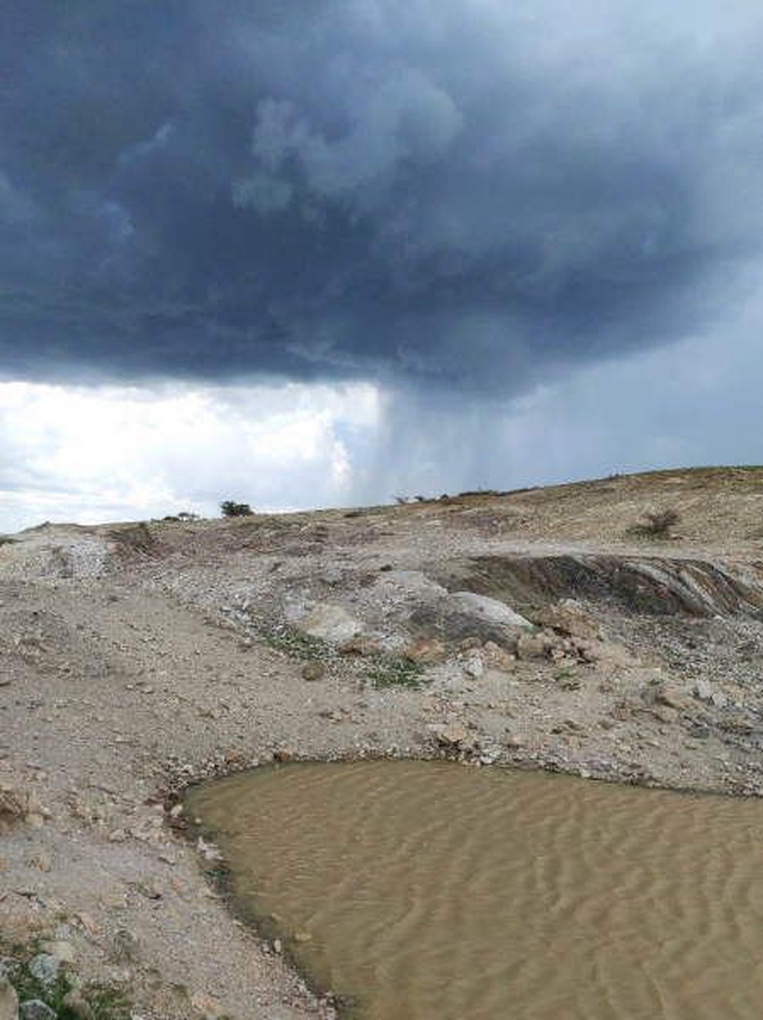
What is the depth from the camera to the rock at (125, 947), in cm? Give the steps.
Edges: (126, 928), (126, 962)
Physical span parallel to the image plane ~ 25.7 cm
Span in the image = 962 - 928 = 34 px
Focal length ~ 660 px
Distance = focal length * physical span / span in the image = 660 * 25.7 / 34 = 498.9 cm
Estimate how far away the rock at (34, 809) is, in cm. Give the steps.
Edges: (35, 790), (35, 828)
Physical span parallel to the image plane ~ 39.1 cm
Span in the image = 828 - 790 = 38 px
Distance = focal length * physical span / span in the image = 660 * 39.1 / 38 = 679.1 cm
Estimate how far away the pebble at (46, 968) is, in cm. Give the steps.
Edges: (27, 966), (60, 966)
Physical span parallel to the image plane ~ 21.5 cm
Span in the image = 60 - 27 = 33 px
Distance = focal length * physical span / span in the image = 660 * 21.5 / 33 = 430.0 cm
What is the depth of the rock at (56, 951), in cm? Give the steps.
Edges: (40, 947), (74, 950)
Physical span parallel to the image plane ~ 24.2 cm
Span in the image = sqrt((74 - 40)**2 + (950 - 947)**2) = 34 px
Distance = focal length * physical span / span in the image = 660 * 24.2 / 34 = 469.8 cm
